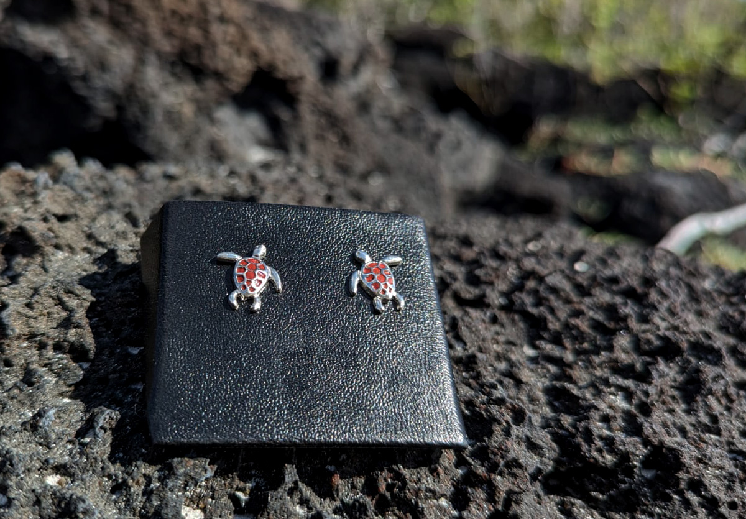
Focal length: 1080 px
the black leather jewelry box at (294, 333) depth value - 175 millimetres
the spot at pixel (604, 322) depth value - 204 millimetres
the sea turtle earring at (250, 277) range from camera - 175 millimetres
